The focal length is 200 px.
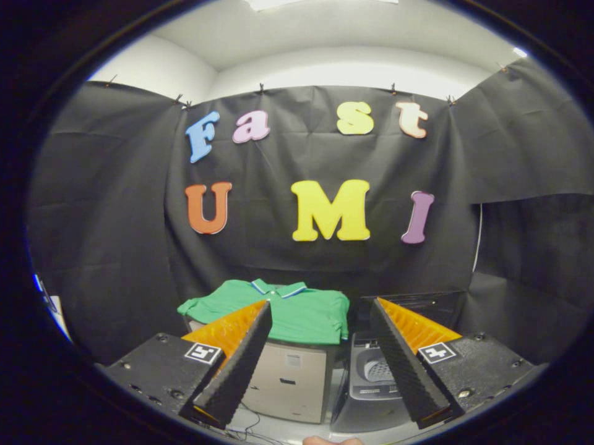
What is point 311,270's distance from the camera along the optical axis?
3.182ft

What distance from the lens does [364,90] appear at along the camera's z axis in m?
0.822

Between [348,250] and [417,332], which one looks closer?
[417,332]

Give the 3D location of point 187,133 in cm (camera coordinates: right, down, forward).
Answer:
(-77.0, -68.1, 106.9)

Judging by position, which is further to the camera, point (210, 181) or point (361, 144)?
point (210, 181)

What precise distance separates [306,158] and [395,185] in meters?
0.454

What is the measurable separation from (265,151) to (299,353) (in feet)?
3.253

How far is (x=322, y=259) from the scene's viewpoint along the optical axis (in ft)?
3.122

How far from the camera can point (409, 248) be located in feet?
2.834

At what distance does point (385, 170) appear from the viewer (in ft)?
2.724

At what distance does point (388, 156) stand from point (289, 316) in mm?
863

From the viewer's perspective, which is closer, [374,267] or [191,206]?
[374,267]

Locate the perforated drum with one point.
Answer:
[380, 371]

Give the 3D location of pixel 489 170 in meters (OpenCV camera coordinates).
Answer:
(0.783, -0.260, 0.501)

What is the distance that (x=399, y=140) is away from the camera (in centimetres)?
79.8

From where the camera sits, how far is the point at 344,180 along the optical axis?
0.894 metres

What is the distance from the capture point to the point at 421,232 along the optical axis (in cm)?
83.7

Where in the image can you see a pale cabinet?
[288,384]

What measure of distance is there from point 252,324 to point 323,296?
1.559ft
